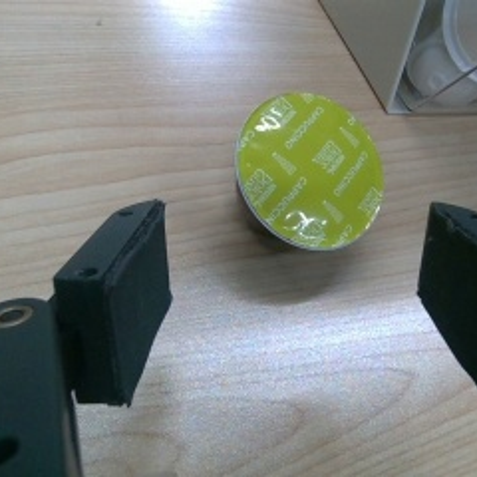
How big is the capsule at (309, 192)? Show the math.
True size ≈ 5.3 cm
Endpoints: (309, 94), (309, 249)
Apparent size = 249 − 94 = 155 px
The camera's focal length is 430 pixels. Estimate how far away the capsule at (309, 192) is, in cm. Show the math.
Depth = focal length × true size / apparent size = 430 × 5.3 / 155 = 14.7 cm
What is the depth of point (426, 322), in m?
0.154
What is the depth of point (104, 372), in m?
0.074
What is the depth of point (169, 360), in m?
0.131
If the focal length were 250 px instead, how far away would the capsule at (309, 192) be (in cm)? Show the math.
Depth = focal length × true size / apparent size = 250 × 5.3 / 155 = 8.5 cm
